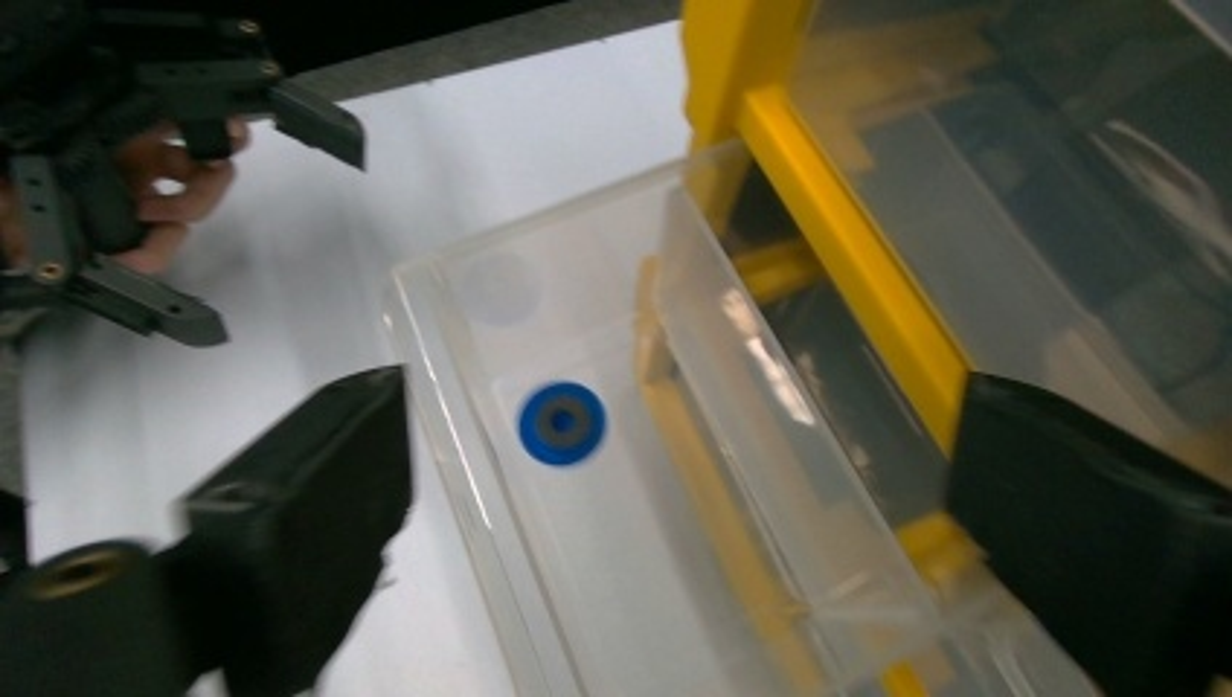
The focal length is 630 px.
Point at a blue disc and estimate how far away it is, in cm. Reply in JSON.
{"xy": [562, 425], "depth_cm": 20.4}
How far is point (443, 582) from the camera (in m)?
0.304
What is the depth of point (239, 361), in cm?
34.0
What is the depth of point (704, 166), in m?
0.165
